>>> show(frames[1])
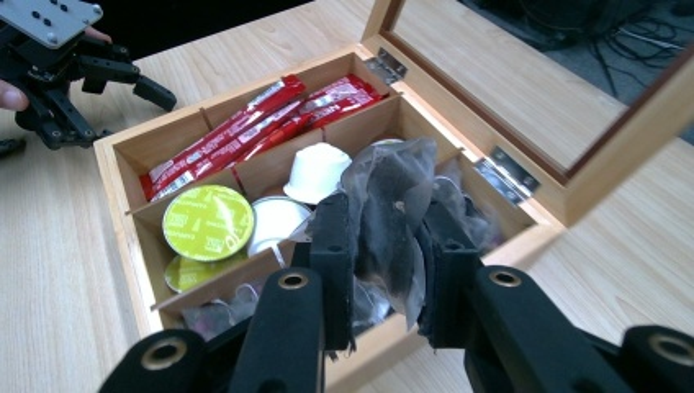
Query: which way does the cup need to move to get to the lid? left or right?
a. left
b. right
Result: a.
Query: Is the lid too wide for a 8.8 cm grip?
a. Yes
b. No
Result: b.
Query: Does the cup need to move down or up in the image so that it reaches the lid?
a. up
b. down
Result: b.
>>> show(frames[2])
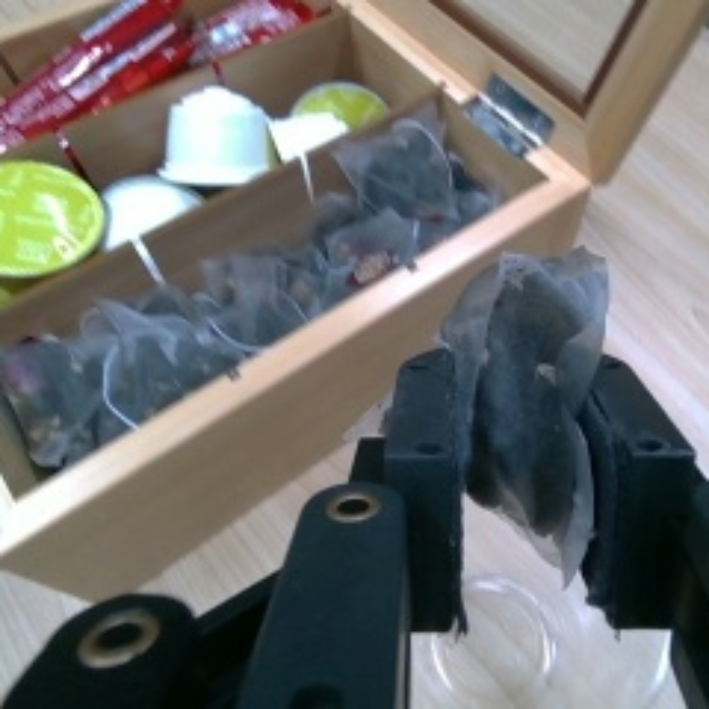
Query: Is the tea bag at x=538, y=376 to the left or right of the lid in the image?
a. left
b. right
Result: b.
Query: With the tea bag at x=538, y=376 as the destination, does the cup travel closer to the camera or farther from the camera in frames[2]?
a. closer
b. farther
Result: a.
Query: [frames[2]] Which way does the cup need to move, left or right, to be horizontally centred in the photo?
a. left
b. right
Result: b.
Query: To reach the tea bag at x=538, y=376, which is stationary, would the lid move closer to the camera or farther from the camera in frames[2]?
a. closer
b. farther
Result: a.
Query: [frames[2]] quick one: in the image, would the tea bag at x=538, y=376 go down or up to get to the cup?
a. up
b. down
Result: a.
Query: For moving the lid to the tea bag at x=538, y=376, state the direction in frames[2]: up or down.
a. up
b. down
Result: b.
